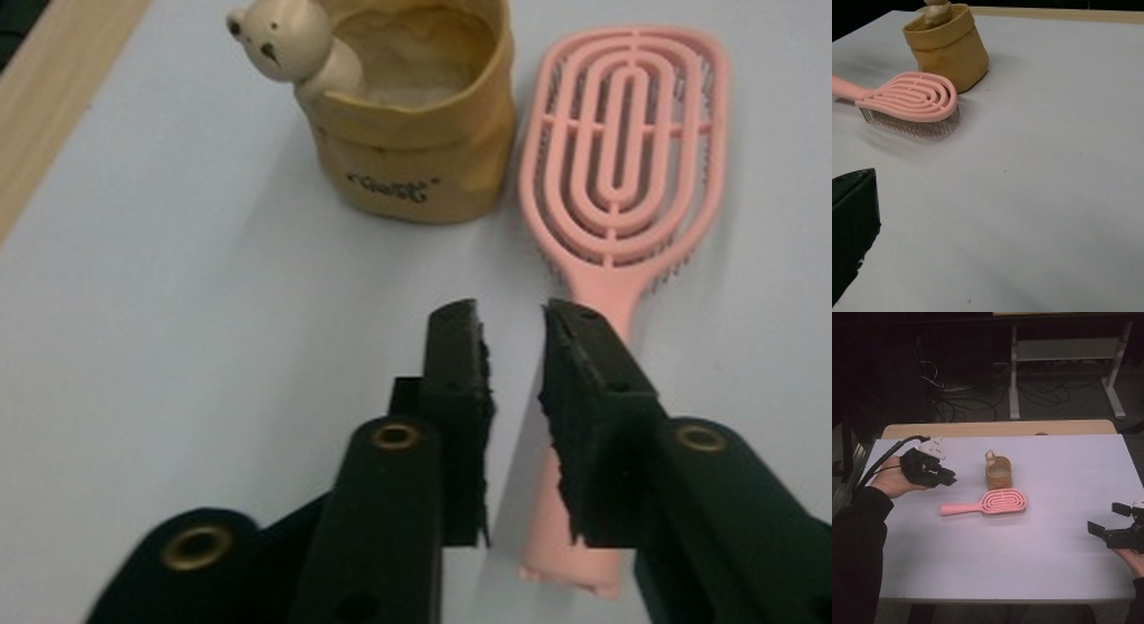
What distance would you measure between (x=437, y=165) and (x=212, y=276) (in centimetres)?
12.3

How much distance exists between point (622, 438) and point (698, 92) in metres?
0.187

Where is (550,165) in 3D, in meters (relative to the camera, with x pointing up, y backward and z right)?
(0.056, -0.212, 0.051)

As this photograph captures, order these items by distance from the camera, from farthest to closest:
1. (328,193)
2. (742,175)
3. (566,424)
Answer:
(328,193), (742,175), (566,424)

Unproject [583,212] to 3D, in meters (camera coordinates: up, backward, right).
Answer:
(0.037, -0.205, 0.062)

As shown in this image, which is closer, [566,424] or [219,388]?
[566,424]

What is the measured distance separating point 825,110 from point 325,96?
213 millimetres

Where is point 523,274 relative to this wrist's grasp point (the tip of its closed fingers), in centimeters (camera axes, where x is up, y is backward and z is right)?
(2.3, -12.1, 2.6)

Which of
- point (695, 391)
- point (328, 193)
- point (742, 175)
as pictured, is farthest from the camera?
point (328, 193)

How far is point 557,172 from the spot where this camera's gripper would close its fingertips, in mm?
121

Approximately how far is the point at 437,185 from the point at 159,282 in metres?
0.141

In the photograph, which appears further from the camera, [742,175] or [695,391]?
[742,175]

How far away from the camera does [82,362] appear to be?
262mm

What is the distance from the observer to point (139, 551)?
59 millimetres

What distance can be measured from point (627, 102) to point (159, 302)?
0.219 metres

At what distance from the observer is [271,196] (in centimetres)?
27.2

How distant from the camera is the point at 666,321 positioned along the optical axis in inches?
8.46

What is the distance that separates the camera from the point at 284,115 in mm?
287

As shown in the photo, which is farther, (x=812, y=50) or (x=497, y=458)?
(x=812, y=50)

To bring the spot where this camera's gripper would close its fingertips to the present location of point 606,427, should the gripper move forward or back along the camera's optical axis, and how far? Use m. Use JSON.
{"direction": "back", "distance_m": 0.036}

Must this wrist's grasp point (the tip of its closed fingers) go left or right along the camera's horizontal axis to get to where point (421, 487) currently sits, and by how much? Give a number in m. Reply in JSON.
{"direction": "left", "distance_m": 0.018}

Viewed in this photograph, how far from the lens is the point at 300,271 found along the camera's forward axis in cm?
25.5

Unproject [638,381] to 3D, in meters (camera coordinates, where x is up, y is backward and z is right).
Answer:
(-0.010, -0.079, 0.032)

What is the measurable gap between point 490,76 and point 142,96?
21.9cm

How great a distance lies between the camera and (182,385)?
248 mm

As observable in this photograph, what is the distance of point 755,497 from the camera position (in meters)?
0.058

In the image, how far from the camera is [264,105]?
29.2 centimetres
